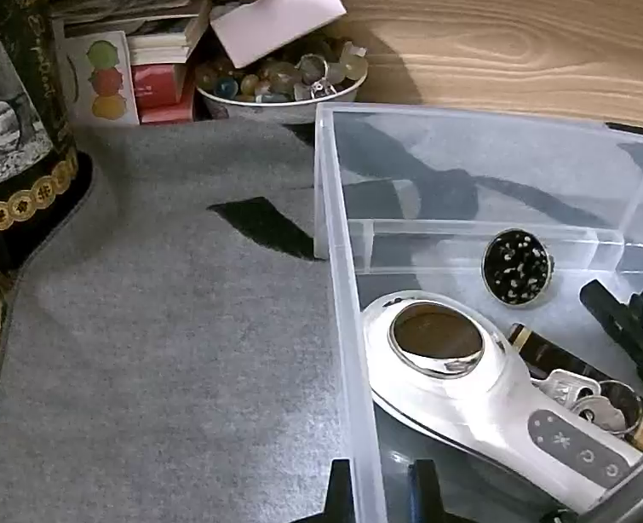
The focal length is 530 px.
does the spot at (80, 256) exceed 12 cm in distance from the camera
Answer:
yes
i need the depth for the spot at (630, 44)
Answer:
approx. 37.1 cm
Work out how far the spot at (133, 272) is from the camera's viewpoint.
Answer:
approx. 23.3 cm
distance the spot at (80, 256) and the spot at (630, 44)
Answer:
approx. 44.2 cm
How far into the scene is the spot at (501, 167), counting from the camera?
Answer:
approx. 21.1 cm
How far away from the viewer does the spot at (70, 221) sit?
Answer:
approx. 22.1 cm
